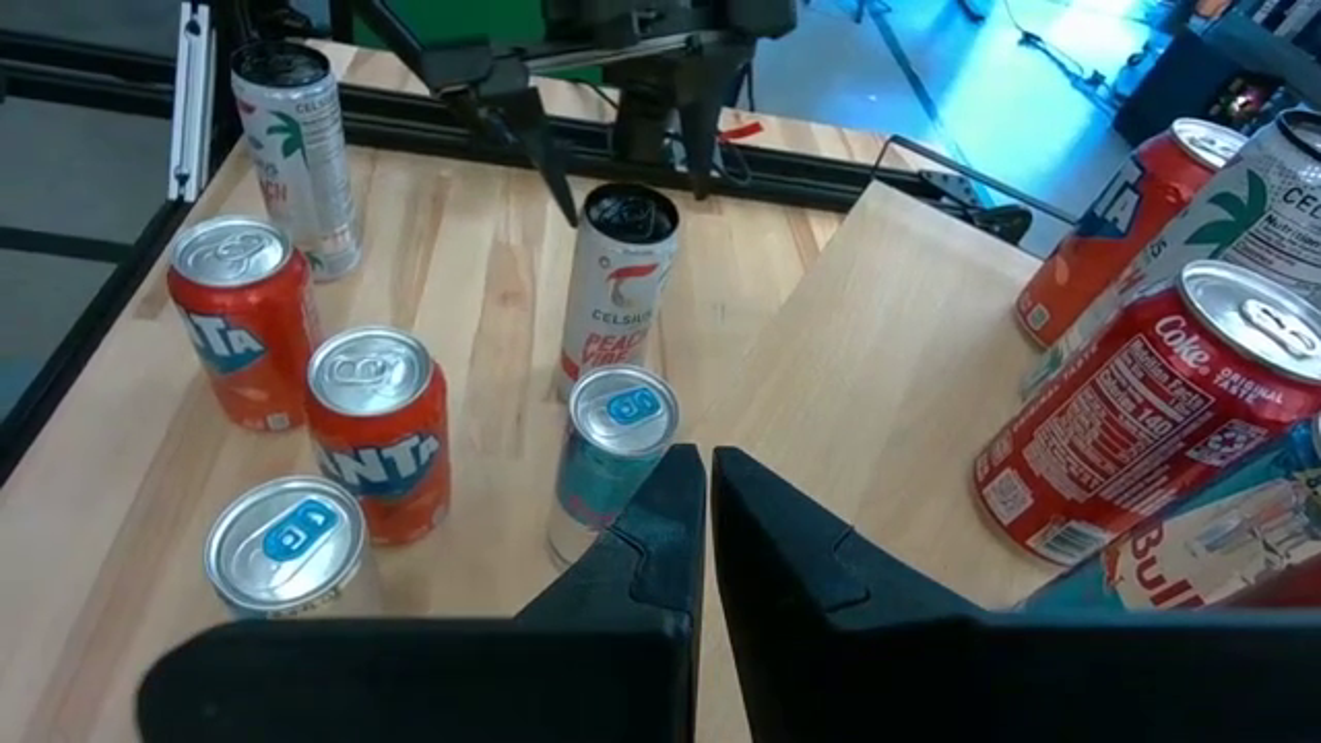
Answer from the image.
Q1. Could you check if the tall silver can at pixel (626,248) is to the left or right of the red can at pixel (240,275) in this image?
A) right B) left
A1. A

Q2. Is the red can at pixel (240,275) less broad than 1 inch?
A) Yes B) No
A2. B

